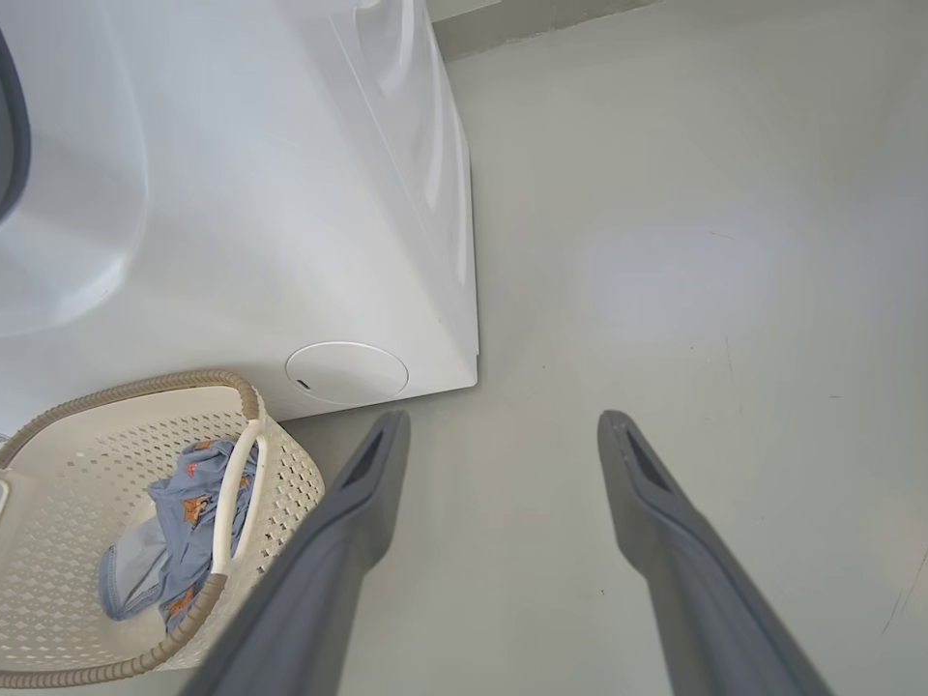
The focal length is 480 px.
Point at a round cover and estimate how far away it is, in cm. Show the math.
Pixel: (346, 373)
Edges: (284, 366), (408, 381)
Span in the image = sqrt((408 - 284)^2 + (381 - 366)^2) = 125 px
Actual span ≈ 10.5 cm
Distance from the camera = focal length * actual span / span in the image = 480 * 10.5 / 125 = 40.3 cm
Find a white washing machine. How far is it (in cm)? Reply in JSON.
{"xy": [255, 193], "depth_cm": 26.4}
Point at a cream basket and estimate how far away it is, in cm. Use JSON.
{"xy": [112, 396], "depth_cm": 41.4}
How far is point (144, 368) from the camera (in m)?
0.399
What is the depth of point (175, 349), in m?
0.378
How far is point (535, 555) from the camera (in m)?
0.375
